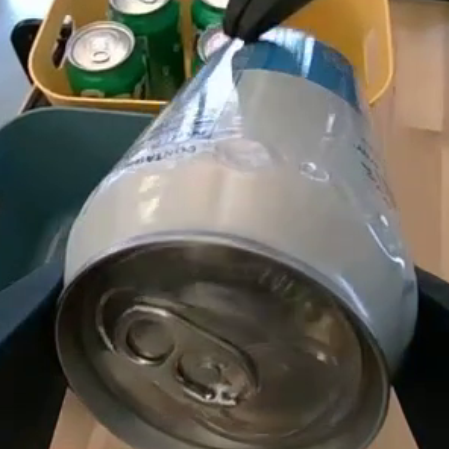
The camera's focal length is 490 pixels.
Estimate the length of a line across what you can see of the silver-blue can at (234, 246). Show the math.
Actual span: about 5.6 cm
Edge pixels: (67, 246), (405, 246)
Span in pixels = 405 - 67 = 338 px
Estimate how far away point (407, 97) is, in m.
0.488
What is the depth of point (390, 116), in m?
0.479
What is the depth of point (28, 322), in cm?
7.7
